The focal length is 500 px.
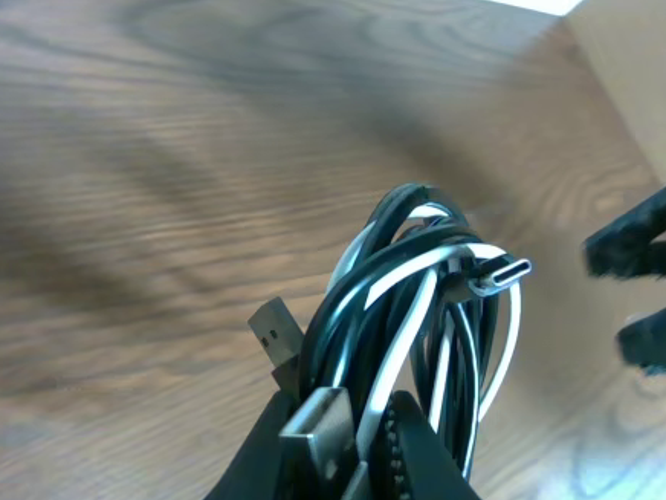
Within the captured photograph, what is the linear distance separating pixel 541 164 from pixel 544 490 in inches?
14.76

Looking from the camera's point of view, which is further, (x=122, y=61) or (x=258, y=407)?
(x=122, y=61)

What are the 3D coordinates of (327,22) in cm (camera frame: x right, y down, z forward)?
(-0.5, -22.1, 47.8)

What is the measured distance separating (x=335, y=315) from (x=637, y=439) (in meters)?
0.532

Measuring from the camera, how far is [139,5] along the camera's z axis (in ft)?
1.188

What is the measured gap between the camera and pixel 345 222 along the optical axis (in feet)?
1.275

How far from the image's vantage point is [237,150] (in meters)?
0.359

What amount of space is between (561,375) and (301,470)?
0.454m

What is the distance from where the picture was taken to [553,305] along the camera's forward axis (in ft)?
1.636

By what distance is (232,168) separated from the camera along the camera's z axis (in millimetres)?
351

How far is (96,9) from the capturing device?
1.119 ft

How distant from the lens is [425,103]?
515 millimetres

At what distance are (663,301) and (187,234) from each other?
623mm

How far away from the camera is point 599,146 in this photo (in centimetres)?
72.6

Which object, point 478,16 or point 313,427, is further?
point 478,16

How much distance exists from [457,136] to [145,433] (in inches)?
16.20

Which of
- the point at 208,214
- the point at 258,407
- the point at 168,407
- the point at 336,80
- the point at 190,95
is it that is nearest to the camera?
the point at 168,407

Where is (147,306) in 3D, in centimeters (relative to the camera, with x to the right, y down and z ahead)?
(-10.4, 3.2, 28.1)

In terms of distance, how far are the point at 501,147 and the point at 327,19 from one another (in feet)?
0.797

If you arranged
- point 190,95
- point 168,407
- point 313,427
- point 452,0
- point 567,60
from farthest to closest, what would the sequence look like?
point 567,60 → point 452,0 → point 190,95 → point 168,407 → point 313,427

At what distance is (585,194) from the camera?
636 millimetres

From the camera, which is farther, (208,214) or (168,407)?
(208,214)

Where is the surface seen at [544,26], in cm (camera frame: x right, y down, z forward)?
(34.7, -36.6, 79.7)
